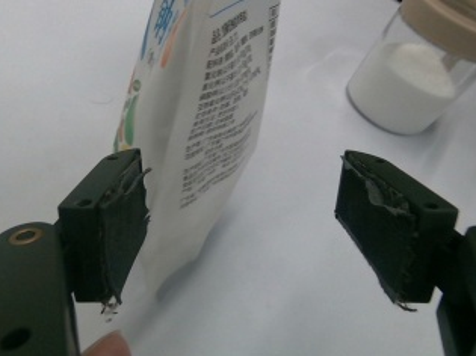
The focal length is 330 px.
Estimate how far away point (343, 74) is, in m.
0.318
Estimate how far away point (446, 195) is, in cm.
25.1
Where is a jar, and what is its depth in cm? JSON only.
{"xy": [448, 36], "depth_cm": 21.2}
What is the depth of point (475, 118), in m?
0.331
